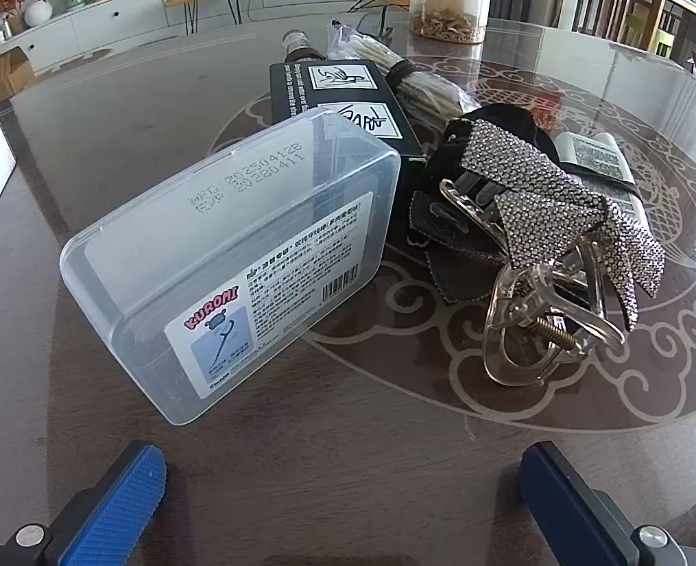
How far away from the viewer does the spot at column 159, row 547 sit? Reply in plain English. Along the camera's viewing axis, the spot at column 159, row 547 is 91 mm out.
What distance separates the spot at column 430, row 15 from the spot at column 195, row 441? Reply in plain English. The real-world distance between the spot at column 430, row 15 and the spot at column 195, row 441 is approximately 431 mm.
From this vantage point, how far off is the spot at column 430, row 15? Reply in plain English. The camera is separated from the spot at column 430, row 15 by 367 mm.
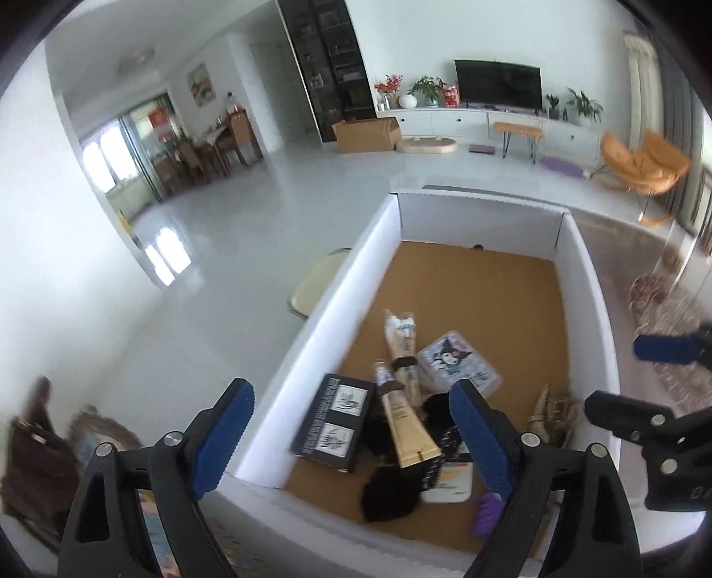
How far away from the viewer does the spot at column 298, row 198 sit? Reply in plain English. Along the camera's viewing axis, the spot at column 298, row 198 is 2246 mm out.
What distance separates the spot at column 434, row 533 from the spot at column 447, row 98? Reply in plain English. The real-world distance between the spot at column 434, row 533 and the spot at column 447, row 98 is approximately 3182 mm.
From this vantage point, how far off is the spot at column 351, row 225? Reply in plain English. The camera is separated from the spot at column 351, row 225 by 1733 mm.
